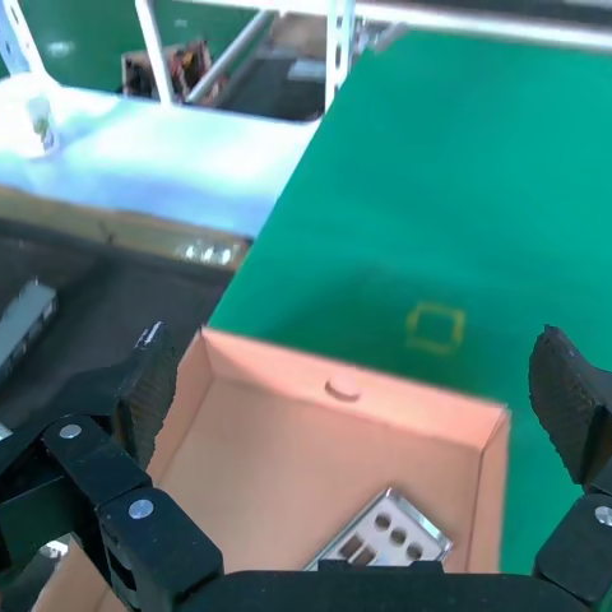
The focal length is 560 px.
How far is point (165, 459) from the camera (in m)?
0.307
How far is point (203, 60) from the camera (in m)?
1.655
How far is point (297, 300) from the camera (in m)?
0.386
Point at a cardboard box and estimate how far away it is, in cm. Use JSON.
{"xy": [295, 458], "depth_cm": 31.1}
